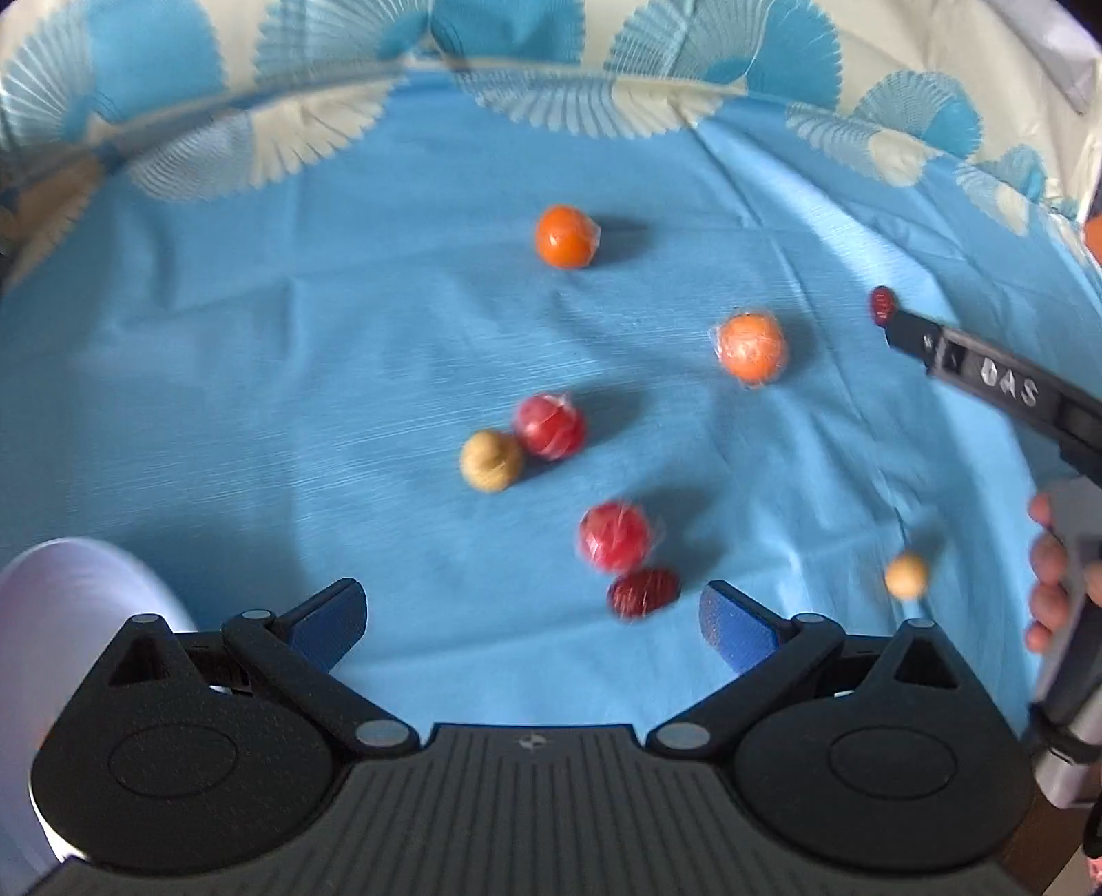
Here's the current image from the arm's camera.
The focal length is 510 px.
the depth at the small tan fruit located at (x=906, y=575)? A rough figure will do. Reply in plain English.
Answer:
Maybe 21 cm.
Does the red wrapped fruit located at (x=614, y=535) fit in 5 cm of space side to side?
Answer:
Yes
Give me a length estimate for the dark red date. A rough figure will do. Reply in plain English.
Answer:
Probably 3 cm.
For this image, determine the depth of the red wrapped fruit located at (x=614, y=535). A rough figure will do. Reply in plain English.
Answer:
Approximately 20 cm.
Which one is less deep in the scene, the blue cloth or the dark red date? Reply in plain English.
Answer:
That's the dark red date.
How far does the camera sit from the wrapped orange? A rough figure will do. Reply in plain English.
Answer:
Somewhere near 24 cm.
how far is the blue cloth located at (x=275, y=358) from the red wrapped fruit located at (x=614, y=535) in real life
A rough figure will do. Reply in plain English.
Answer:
Estimated: 20 cm.
